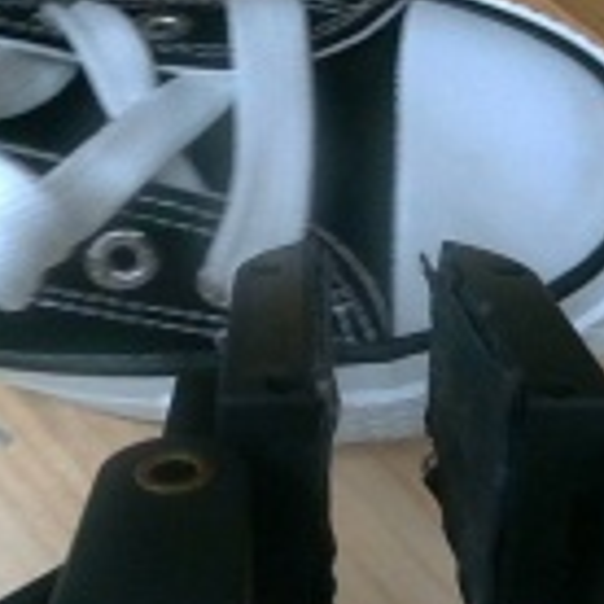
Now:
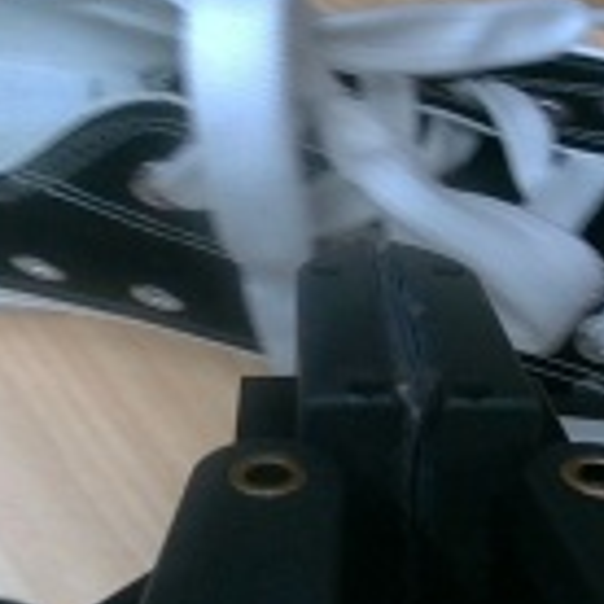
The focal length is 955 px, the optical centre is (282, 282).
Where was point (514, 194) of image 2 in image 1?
[96, 127]
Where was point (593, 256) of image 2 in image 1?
[196, 186]
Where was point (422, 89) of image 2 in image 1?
out of view
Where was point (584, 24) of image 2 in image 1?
out of view
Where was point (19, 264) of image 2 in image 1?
out of view
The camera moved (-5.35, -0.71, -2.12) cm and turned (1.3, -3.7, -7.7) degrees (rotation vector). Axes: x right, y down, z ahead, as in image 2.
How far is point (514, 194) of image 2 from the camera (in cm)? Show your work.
Same point in image 1: (96, 127)
Lens distortion: small
With the camera's turn undone = (96, 127) rotated by (-1.3, 3.7, 7.7) degrees = (180, 131)
Shift in x = 180 - 514 = -334 px
Pixels from centre = 180 - 282 = -102 px
Depth = (focal length * move right - pixels from centre * move ahead) / shift = (955 * (-5.35) - (-102) * (-2.12)) / (-334) = (-5109.25 - 216.24) / (-334) = -5325.49 / (-334) = 15.9 cm
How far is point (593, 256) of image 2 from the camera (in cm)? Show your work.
Same point in image 1: (196, 186)
Lens distortion: small
With the camera's turn undone = (196, 186) rotated by (-1.3, 3.7, 7.7) degrees = (270, 202)
Shift in x = 270 - 593 = -323 px
Pixels from centre = 270 - 282 = -12 px
Depth = (focal length * move right - pixels from centre * move ahead) / shift = (955 * (-5.35) - (-12) * (-2.12)) / (-323) = (-5109.25 - 25.44) / (-323) = -5134.69 / (-323) = 15.9 cm
